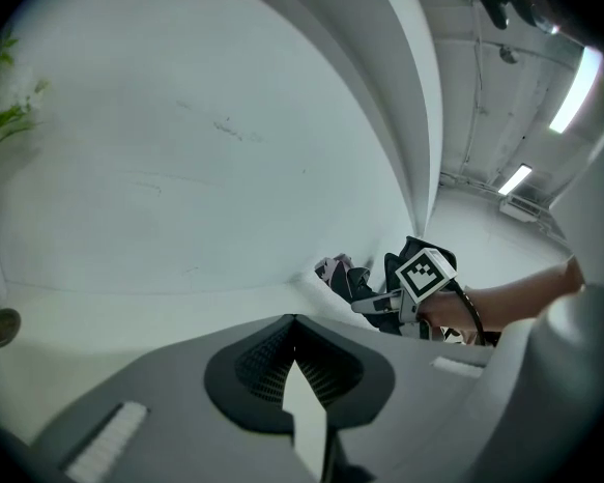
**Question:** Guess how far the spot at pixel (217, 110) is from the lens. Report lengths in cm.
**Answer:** 16.4 cm, roughly.

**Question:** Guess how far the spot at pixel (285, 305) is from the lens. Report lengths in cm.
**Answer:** 32.6 cm, roughly.

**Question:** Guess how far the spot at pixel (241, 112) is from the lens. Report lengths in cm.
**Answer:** 19.0 cm, roughly.

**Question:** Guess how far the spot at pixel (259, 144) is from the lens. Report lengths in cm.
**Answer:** 23.3 cm, roughly.

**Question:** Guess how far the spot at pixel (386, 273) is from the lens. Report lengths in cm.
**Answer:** 95.7 cm, roughly.

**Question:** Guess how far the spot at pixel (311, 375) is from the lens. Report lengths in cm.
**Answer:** 8.7 cm, roughly.

